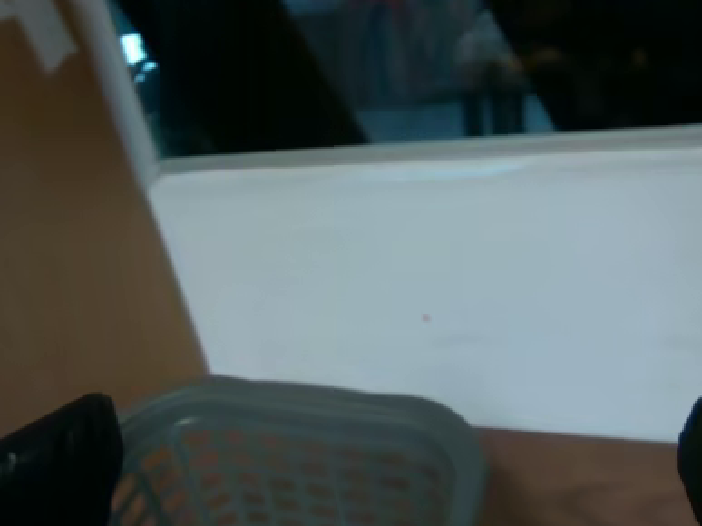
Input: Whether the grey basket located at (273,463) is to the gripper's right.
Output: No.
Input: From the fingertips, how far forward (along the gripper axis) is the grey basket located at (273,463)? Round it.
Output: 28 centimeters.
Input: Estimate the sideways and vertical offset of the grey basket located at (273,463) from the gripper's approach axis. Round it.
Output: 10 centimeters left, then 32 centimeters down.
